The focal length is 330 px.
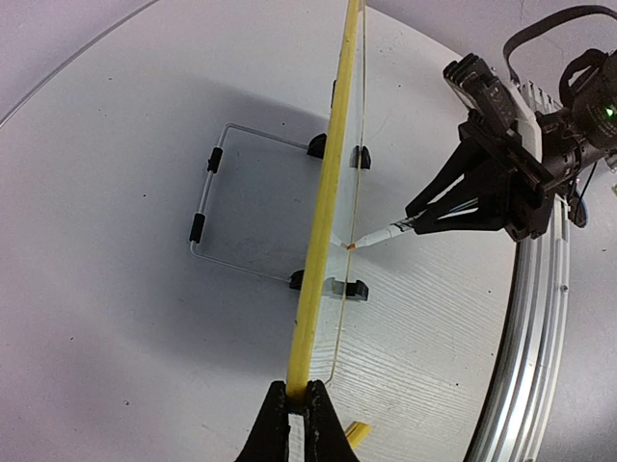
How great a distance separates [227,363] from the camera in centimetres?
26.6

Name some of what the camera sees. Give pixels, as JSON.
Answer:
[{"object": "wire stand", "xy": [197, 228]}]

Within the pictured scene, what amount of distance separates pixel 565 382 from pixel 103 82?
2.461 ft

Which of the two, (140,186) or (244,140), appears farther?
(244,140)

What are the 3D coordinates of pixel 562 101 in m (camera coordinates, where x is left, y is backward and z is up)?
(-0.227, -0.207, 0.107)

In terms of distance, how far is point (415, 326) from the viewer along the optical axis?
0.313 metres

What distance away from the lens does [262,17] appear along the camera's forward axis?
0.482 metres

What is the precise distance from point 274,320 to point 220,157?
18.1 centimetres

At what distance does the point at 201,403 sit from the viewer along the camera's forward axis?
0.247 meters

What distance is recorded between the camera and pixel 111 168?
319mm

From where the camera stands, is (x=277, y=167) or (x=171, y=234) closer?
(x=171, y=234)

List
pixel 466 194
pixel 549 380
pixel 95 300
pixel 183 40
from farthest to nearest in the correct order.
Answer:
pixel 183 40 > pixel 549 380 > pixel 95 300 > pixel 466 194

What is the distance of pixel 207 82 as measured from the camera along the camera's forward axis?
39.5cm

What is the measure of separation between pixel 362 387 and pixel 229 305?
14.6 centimetres

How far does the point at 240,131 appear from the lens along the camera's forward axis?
0.370 meters

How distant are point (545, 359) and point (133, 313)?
0.473 meters

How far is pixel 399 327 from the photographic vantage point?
309mm

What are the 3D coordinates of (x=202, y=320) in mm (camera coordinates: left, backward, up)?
(87, -278, -86)
